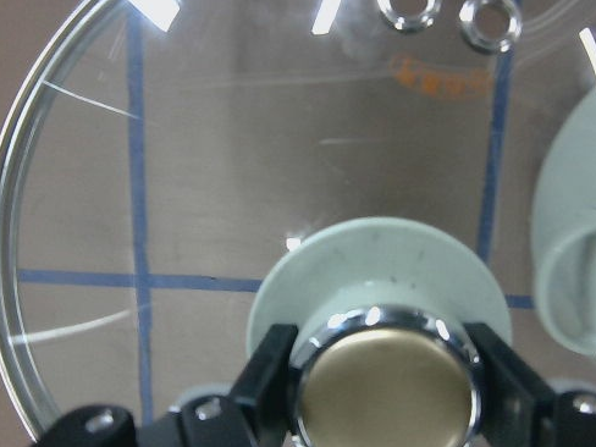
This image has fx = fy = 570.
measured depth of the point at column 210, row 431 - 10 cm
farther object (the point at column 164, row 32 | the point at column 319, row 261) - the point at column 164, row 32
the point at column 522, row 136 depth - 37 cm
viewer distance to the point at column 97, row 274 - 41 cm
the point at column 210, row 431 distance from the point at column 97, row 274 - 33 cm
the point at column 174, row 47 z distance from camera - 37 cm
